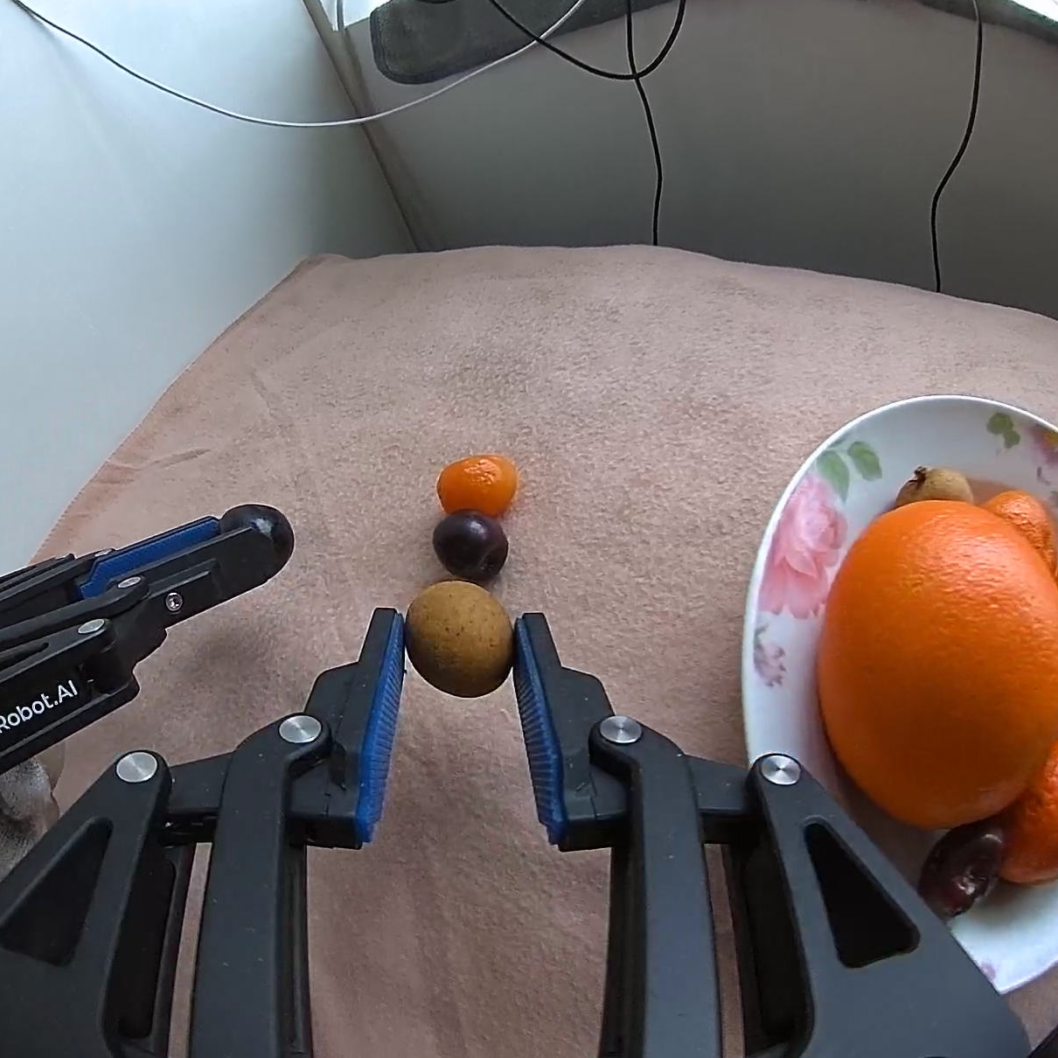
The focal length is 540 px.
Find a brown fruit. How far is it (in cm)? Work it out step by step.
Location: (455, 623)
Endpoints: (459, 581), (459, 696)
Apparent size = 696 − 581 = 115 px
Real size ≈ 2.6 cm
Distance = focal length × real size / apparent size = 540 × 2.6 / 115 = 12.2 cm
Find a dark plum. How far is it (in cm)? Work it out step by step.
Location: (470, 540)
Endpoints: (435, 530), (505, 559)
Apparent size = √((505 − 435)² + (559 − 530)²) = 76 px
Real size ≈ 2.4 cm
Distance = focal length × real size / apparent size = 540 × 2.4 / 76 = 17.1 cm
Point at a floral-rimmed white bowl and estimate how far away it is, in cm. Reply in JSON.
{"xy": [776, 643], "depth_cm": 10.6}
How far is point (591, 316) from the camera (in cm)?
24.6
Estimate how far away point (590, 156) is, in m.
0.358
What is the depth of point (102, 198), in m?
0.261
